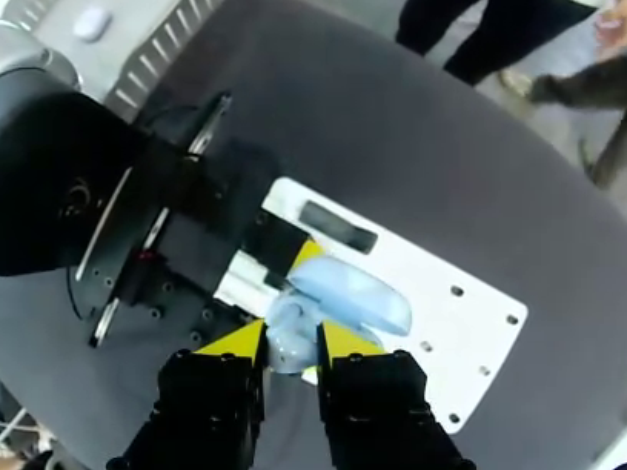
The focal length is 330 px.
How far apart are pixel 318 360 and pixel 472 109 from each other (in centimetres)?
30.4

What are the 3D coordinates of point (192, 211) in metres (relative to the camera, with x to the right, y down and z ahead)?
(-0.049, -0.009, 0.126)

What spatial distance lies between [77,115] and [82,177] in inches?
0.94

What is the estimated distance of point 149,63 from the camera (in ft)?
0.832

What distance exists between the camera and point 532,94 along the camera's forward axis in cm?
103.0

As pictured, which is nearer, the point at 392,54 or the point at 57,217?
the point at 57,217

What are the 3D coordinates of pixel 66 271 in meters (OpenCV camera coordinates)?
(-0.271, 0.046, 0.283)

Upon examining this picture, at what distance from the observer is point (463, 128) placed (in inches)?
11.50

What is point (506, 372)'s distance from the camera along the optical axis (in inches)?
11.42

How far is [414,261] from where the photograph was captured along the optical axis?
0.287 metres

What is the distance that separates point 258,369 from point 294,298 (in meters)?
0.026

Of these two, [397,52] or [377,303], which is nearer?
[377,303]

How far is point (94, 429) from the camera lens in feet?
0.949

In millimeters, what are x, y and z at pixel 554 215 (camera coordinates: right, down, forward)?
(269, -15, 291)

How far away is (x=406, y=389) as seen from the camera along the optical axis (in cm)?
7.8

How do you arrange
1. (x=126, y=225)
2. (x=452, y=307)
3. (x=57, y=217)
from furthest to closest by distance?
(x=452, y=307)
(x=126, y=225)
(x=57, y=217)

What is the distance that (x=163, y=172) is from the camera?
115 millimetres

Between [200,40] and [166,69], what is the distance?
4.9 cm

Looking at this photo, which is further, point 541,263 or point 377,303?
point 541,263

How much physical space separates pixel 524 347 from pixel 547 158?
21.3 cm

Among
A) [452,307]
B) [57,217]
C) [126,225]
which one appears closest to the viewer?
[57,217]

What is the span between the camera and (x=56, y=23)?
288 mm

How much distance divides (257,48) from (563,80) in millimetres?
1380
